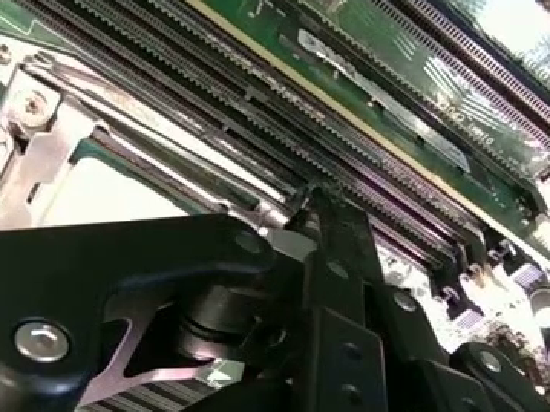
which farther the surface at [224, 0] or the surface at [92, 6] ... surface at [92, 6]
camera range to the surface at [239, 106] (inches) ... 6.0
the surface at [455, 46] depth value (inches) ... 5.3
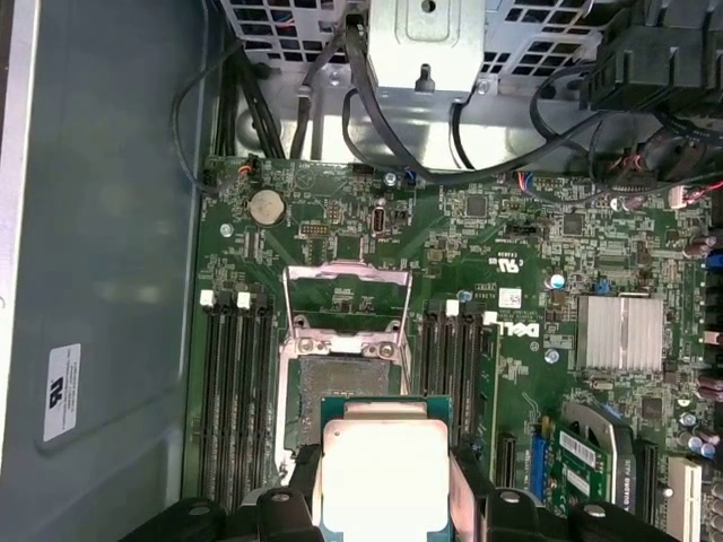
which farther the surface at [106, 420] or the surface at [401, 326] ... surface at [401, 326]
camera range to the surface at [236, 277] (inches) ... 10.4
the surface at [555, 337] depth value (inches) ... 10.4
